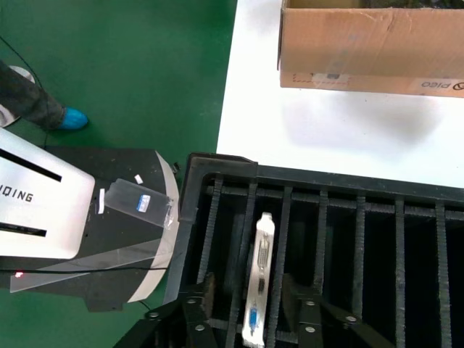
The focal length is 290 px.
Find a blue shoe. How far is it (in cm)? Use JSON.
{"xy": [69, 118], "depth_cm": 129.1}
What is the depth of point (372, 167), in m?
0.444
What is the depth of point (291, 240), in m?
0.404
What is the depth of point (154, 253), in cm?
88.9
